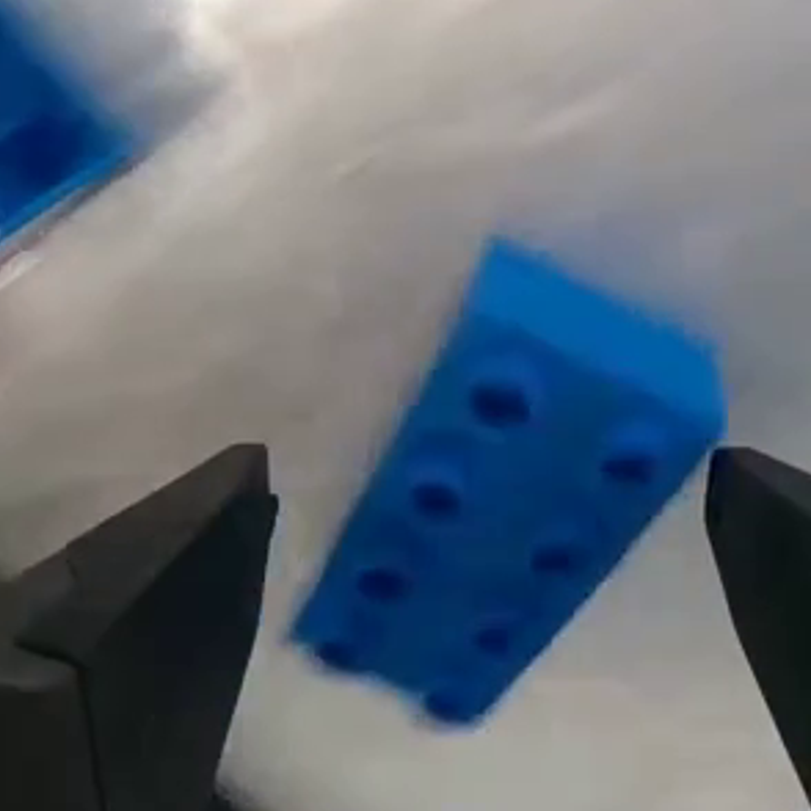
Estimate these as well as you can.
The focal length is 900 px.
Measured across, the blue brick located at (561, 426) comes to 3.1 cm.
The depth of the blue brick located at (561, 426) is 10.3 cm.
